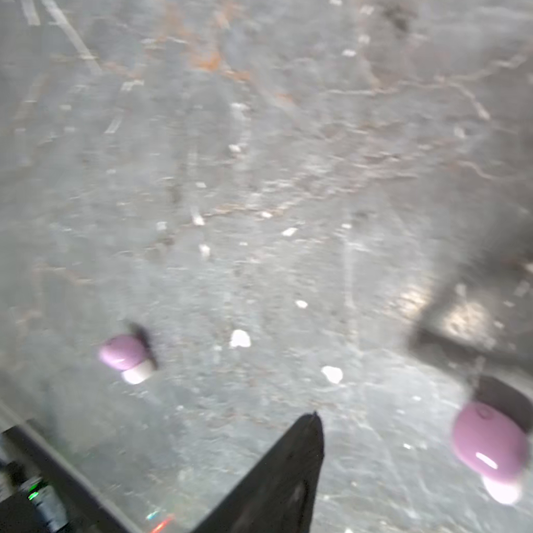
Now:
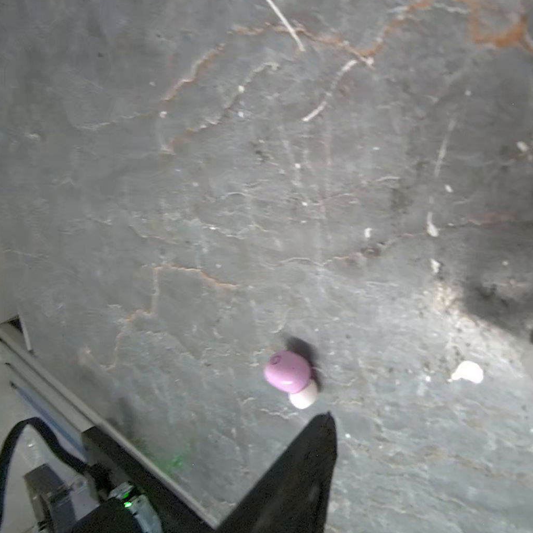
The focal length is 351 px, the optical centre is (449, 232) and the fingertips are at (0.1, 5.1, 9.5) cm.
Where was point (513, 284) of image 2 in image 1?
[251, 261]
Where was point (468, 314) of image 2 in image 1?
[231, 289]
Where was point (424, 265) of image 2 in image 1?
[199, 250]
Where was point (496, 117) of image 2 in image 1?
[217, 126]
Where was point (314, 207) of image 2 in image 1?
[127, 206]
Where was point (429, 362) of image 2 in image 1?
[217, 333]
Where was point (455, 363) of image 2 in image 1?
[230, 333]
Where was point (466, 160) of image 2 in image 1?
[207, 160]
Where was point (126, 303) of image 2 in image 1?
[20, 305]
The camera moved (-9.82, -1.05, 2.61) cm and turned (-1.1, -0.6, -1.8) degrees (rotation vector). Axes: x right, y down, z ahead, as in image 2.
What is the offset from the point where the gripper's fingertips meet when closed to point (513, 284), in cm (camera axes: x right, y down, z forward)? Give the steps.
In image 1: (251, 261)
Lens distortion: small
With the camera's turn undone = (251, 261) rotated by (1.1, 0.6, 1.8) degrees = (255, 248)
Parallax in x = 255 − 513 = -258 px
Pixels from centre = 255 − 449 = -194 px
Depth = (focal length × move right − pixels from centre × move ahead) / parallax = (351 × (-9.82) − (-194) × 2.61) / (-258) = (-3446.82 − (-506.34)) / (-258) = -2940.48 / (-258) = 11.4 cm
Right of the camera = (x − centre x) × depth / focal length = (513 − 449) × 11.4 / 351 = 2.1 cm
Down from the camera = (y − centre y) × depth / focal length = (284 − 232) × 11.4 / 351 = 1.7 cm
From the fingertips = (right, down, depth) − fingertips = (2.1, 1.7, 11.4) − (0.1, 5.1, 9.5) = (2.0, -3.4, 1.9) cm
Between the fingers? no
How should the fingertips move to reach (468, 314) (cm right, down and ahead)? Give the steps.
In image 1: (231, 289)
Lens distortion: small
With the camera's turn undone = (231, 289) rotated by (1.1, 0.6, 1.8) degrees = (235, 275)
Parallax in x = 235 − 468 = -233 px
Pixels from centre = 235 − 449 = -214 px
Depth = (focal length × move right − pixels from centre × move ahead) / parallax = (351 × (-9.82) − (-214) × 2.61) / (-233) = (-3446.82 − (-558.54)) / (-233) = -2888.28 / (-233) = 12.4 cm
Right of the camera ≈ 0.7 cm
Down from the camera ≈ 2.7 cm
From the fingertips = (right, down, depth) − fingertips = (0.7, 2.7, 12.4) − (0.1, 5.1, 9.5) = (0.6, -2.4, 2.9) cm
Between the fingers? no
